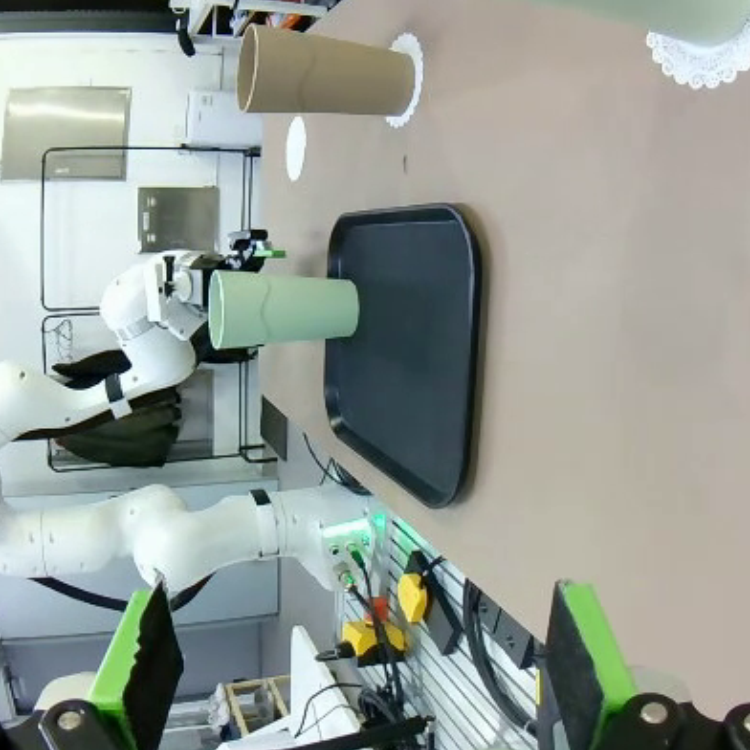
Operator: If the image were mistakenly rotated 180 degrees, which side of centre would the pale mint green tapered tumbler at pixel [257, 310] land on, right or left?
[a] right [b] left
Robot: [a]
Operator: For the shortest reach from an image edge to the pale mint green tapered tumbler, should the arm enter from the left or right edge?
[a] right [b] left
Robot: [b]
